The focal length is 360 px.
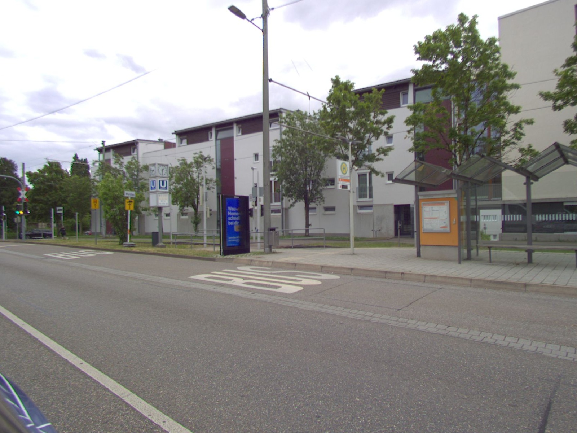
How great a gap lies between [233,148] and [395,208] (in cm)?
1657

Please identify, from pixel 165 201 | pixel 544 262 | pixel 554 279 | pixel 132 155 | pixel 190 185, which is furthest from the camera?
pixel 132 155

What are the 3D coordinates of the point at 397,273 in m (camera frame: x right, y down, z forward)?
(2.66, 1.34, 8.67)

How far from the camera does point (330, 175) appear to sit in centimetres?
2959

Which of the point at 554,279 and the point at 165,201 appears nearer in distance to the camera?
the point at 554,279

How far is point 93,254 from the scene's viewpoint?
1944cm

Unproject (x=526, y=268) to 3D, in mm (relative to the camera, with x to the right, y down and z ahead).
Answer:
(5719, 1218, 8465)

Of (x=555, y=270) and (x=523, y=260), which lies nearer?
(x=555, y=270)

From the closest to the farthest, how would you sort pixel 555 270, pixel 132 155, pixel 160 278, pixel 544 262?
1. pixel 555 270
2. pixel 544 262
3. pixel 160 278
4. pixel 132 155

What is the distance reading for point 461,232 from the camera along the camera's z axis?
9520mm

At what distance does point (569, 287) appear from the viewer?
21.0ft

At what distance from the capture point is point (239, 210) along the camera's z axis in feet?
50.4

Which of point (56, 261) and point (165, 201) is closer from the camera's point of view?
point (56, 261)

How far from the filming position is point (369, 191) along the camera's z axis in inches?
1069

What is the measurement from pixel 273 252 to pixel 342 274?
5.24 metres

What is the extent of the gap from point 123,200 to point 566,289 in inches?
840

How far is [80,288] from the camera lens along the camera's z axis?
8983 millimetres

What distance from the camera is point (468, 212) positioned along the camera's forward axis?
398 inches

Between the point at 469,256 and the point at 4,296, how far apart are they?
11.5 meters

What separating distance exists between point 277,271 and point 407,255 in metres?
4.54

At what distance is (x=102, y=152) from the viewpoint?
46.4m

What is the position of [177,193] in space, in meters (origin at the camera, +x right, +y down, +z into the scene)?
(-10.07, -2.04, 33.19)

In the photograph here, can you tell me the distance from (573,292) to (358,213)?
21.5 metres
